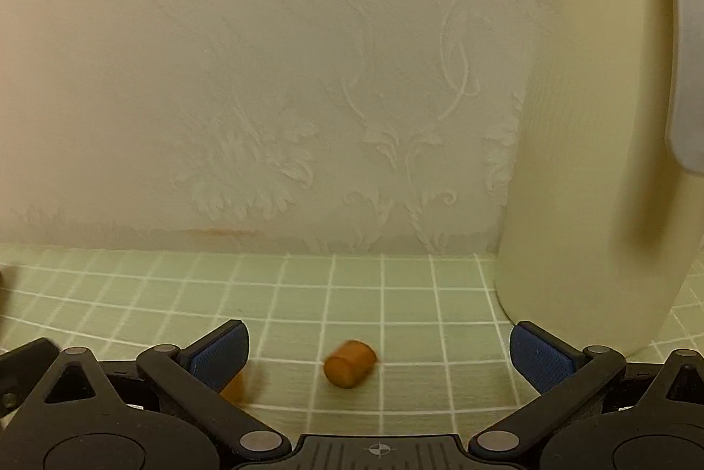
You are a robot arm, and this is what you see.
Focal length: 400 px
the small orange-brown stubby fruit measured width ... 32mm.
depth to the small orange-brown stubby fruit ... 212mm.
